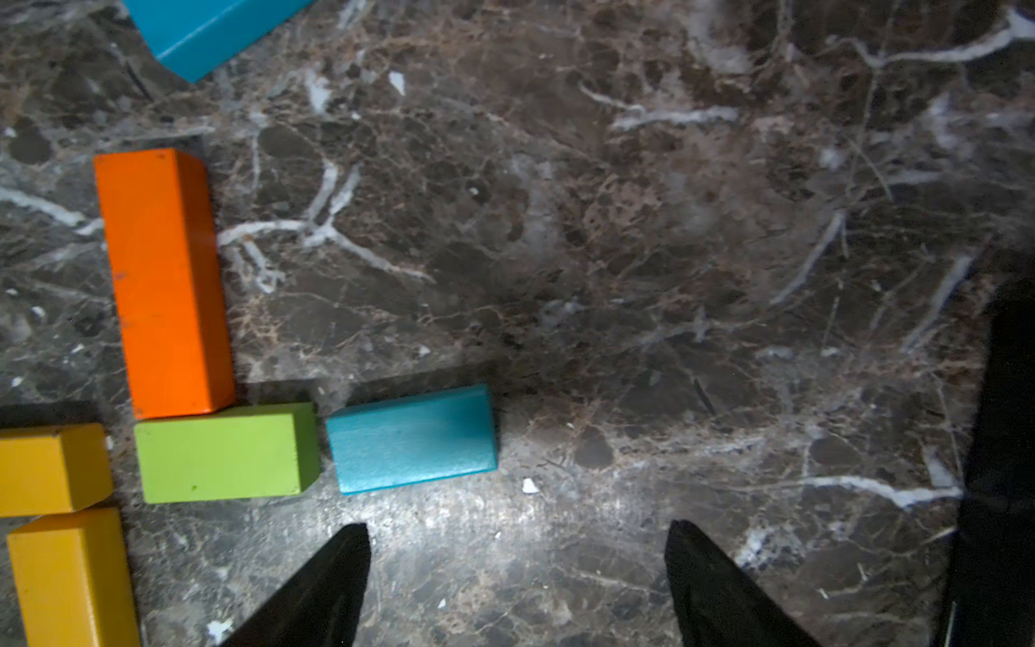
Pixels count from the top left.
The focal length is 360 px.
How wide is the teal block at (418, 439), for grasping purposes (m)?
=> 0.030
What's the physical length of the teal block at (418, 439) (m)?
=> 0.061
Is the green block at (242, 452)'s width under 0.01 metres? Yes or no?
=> no
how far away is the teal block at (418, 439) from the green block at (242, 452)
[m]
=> 0.066
